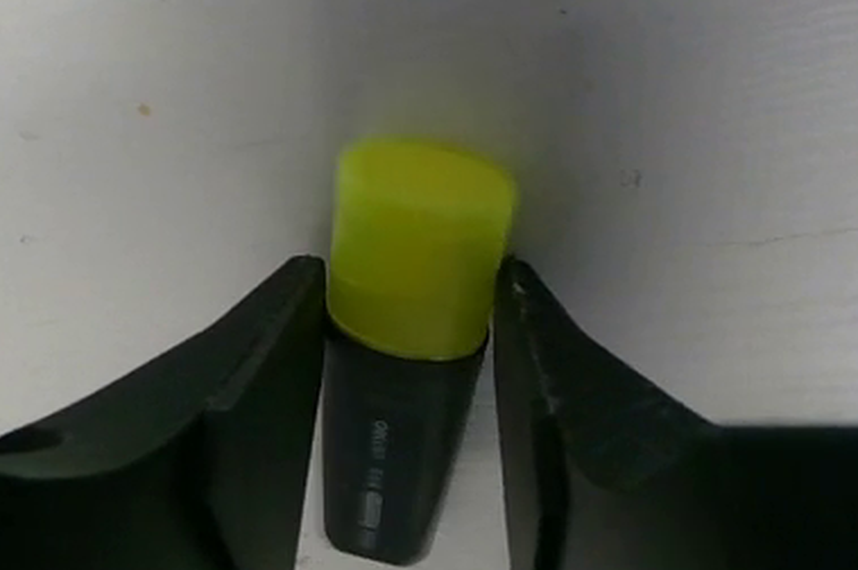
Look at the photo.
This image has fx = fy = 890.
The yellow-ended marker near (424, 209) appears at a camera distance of 13 cm.
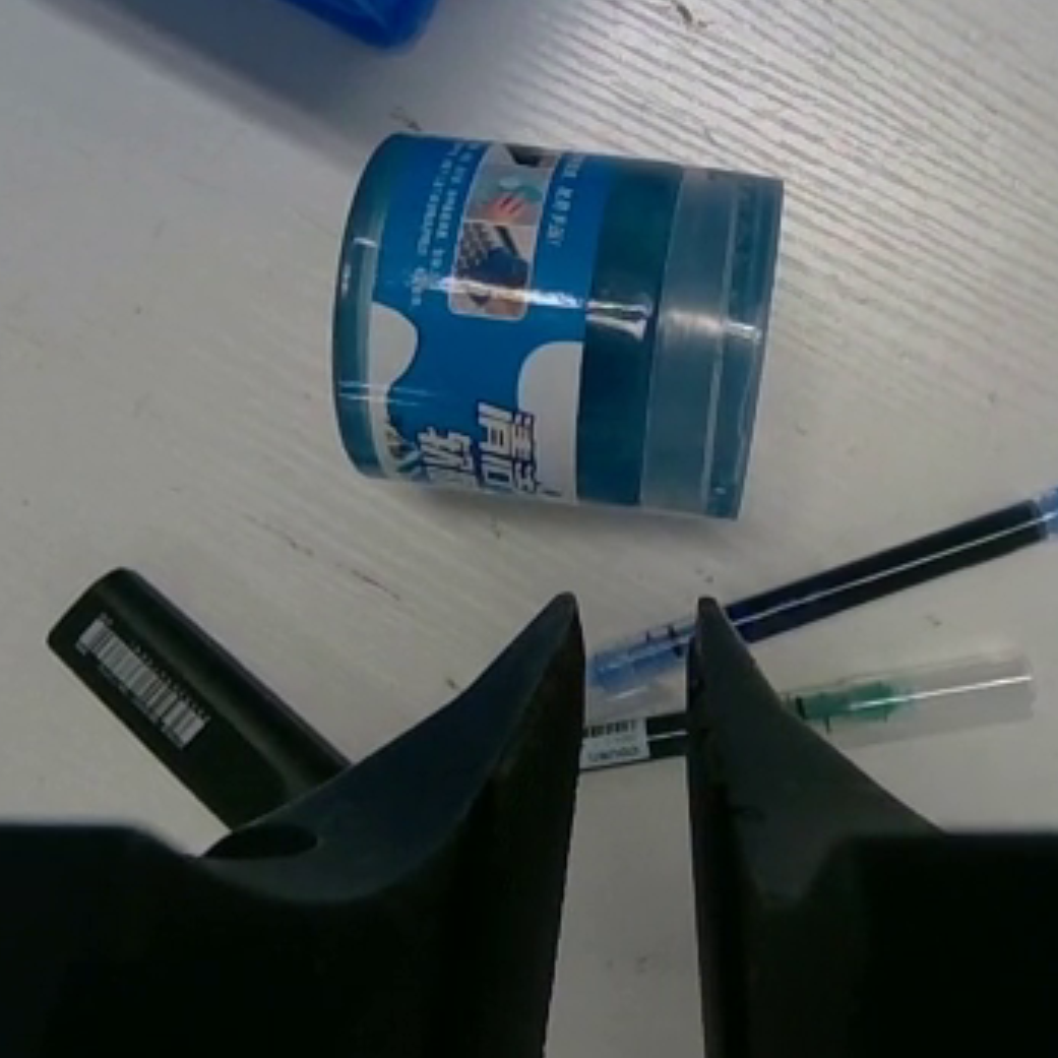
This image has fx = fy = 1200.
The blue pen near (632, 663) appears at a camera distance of 26 cm.
